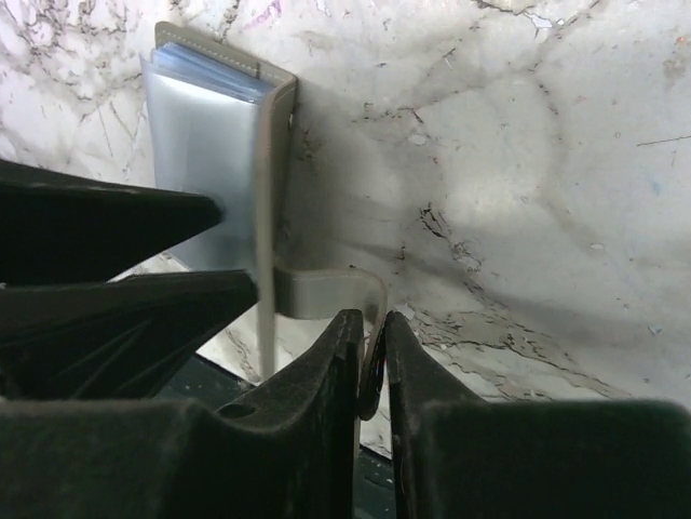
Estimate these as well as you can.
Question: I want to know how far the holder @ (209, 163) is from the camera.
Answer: 0.196 m

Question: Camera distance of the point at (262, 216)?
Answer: 0.187 m

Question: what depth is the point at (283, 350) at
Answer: 0.250 m

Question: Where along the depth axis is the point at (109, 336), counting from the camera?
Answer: 0.142 m

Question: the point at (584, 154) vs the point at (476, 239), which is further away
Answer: The point at (476, 239)

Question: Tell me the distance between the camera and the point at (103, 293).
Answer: 0.138 m

